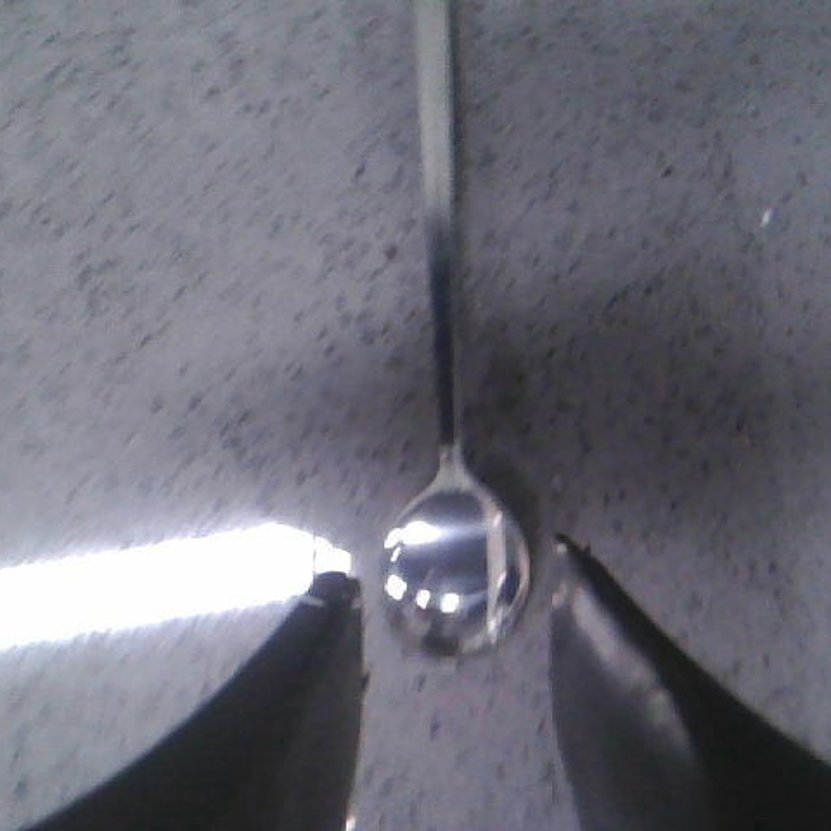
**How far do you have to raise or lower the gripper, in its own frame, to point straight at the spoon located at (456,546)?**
down: 1.5 inches

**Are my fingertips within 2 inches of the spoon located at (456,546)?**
no

